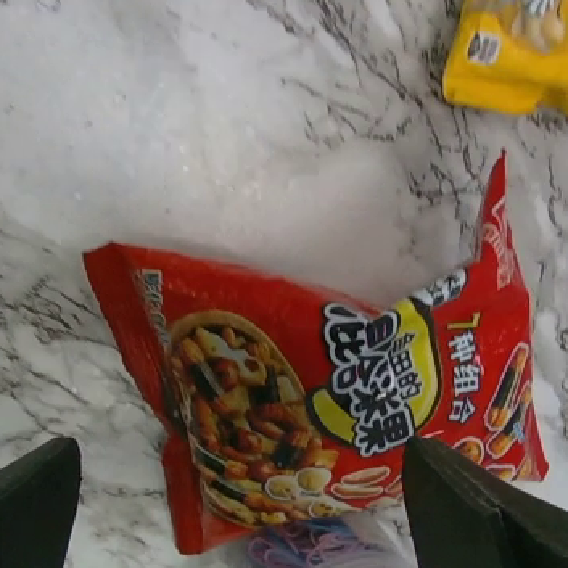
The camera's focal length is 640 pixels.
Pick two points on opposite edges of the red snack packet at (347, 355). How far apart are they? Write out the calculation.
Physical span ≈ 11.4 cm
Endpoints: (148, 400), (530, 315)
Span in pixels = √((530 − 148)² + (400 − 315)²) = 391 px
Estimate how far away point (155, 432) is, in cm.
21.2
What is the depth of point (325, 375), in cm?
16.3
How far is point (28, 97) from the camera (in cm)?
16.8
